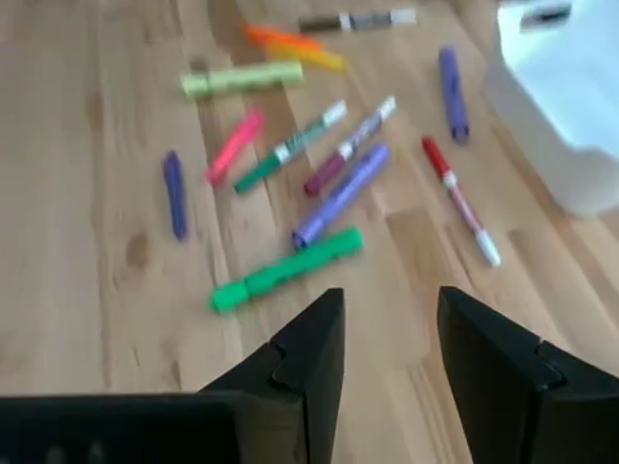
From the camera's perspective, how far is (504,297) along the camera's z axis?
1.000 feet

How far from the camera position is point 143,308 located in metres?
0.321

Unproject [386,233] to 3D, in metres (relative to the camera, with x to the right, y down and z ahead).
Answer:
(0.064, 0.002, 0.339)

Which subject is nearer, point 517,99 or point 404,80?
point 517,99

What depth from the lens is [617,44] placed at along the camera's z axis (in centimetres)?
36.4

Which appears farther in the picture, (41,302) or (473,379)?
(41,302)

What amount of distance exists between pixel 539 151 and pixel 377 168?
0.138 metres

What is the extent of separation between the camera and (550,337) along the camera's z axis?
28.7 cm

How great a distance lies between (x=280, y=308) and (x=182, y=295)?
2.94 inches

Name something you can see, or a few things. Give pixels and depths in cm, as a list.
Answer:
- red marker (459, 200): 34.6 cm
- wooden table (52, 258): 34.8 cm
- green marker (286, 270): 31.3 cm

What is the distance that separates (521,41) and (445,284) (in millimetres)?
266

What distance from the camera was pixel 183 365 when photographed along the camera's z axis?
0.298 meters

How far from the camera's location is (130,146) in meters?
0.404

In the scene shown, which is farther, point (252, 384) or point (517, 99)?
point (517, 99)

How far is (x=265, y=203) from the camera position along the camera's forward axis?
36.3 cm

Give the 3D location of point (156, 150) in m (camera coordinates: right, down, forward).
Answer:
(-0.138, -0.075, 0.400)

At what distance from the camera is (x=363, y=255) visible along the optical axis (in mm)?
331

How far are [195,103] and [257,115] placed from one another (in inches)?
2.67
